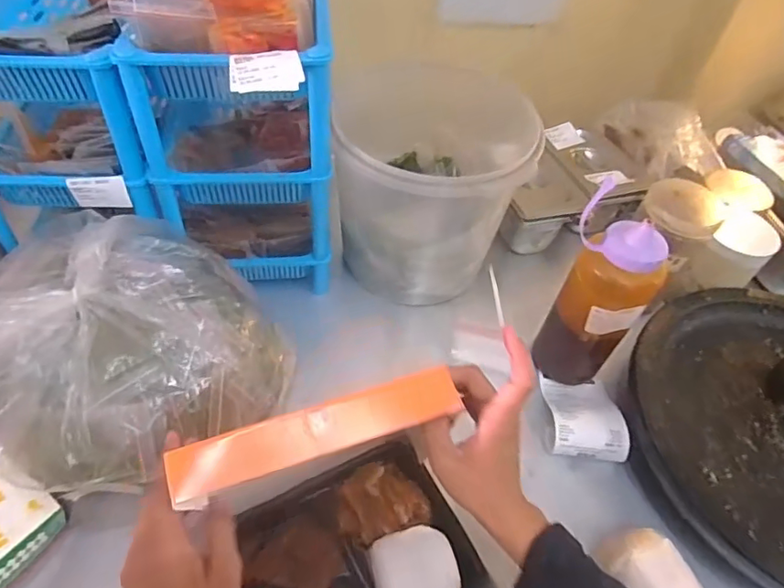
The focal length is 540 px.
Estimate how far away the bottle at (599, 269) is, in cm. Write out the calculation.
Edges: (613, 177), (540, 373)
Physical span ≈ 21.8 cm
Apparent span = sqrt((613 - 540)^2 + (373 - 177)^2) = 209 px
Distance = focal length * physical span / apparent span = 540 * 21.8 / 209 = 56.3 cm
